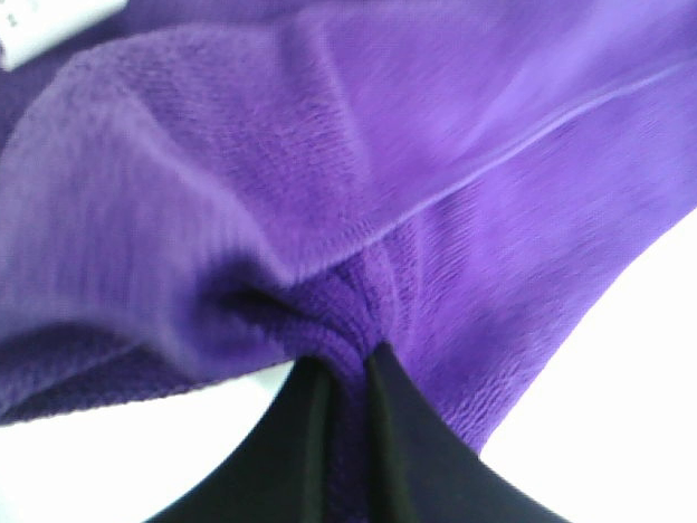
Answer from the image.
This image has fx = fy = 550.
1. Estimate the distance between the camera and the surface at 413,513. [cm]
6.3
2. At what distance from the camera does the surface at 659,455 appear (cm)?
26.0
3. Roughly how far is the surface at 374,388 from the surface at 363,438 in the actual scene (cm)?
1.2
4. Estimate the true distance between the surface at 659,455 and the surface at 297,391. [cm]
23.3
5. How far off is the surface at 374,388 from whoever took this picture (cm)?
9.7
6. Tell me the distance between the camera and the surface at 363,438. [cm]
10.3
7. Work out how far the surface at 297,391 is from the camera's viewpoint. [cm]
9.6
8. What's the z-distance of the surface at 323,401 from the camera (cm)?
9.4
